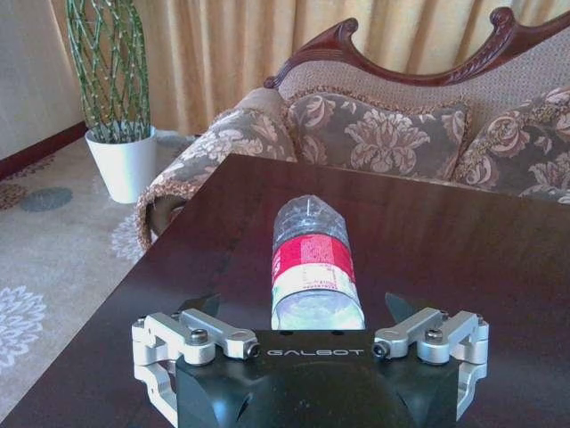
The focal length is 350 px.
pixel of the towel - Not visible
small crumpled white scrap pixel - Not in this picture
